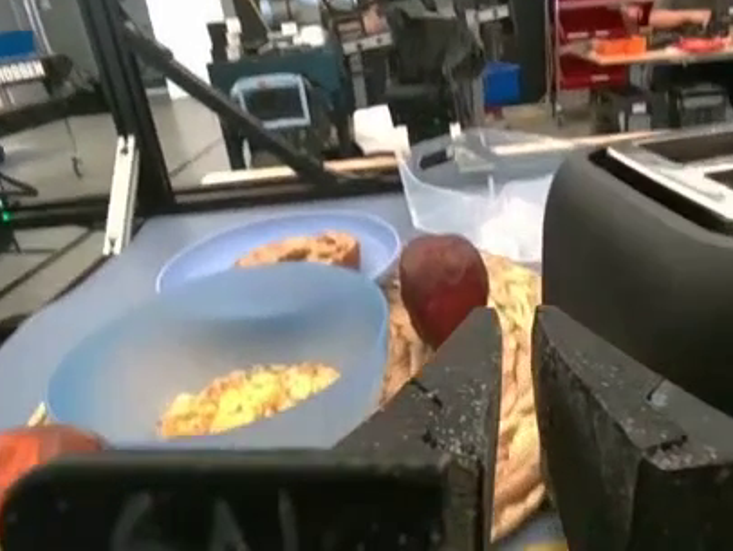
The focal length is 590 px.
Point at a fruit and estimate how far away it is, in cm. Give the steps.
Position in the image: (441, 261)
Edge pixels: (407, 309), (475, 249)
Span in the image = √((475 - 407)² + (309 - 249)²) = 91 px
Physical span ≈ 5.7 cm
Depth = focal length · physical span / span in the image = 590 · 5.7 / 91 = 37.0 cm
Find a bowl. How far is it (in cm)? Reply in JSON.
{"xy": [293, 313], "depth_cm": 38.8}
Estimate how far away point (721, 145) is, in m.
0.23
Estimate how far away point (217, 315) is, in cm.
38.0
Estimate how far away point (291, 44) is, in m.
2.64
